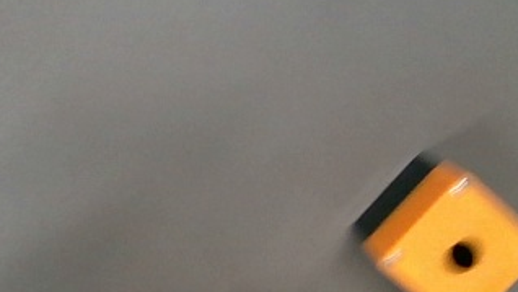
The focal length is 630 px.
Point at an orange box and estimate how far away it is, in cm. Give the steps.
Position in the image: (437, 230)
Edges: (404, 288), (490, 192)
Size in the image = √((490 − 404)² + (288 − 192)²) = 129 px
True size ≈ 7.9 cm
Depth = focal length × true size / size in the image = 630 × 7.9 / 129 = 38.6 cm
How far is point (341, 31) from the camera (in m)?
0.414
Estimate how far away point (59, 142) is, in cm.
42.2
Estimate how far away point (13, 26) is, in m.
0.402
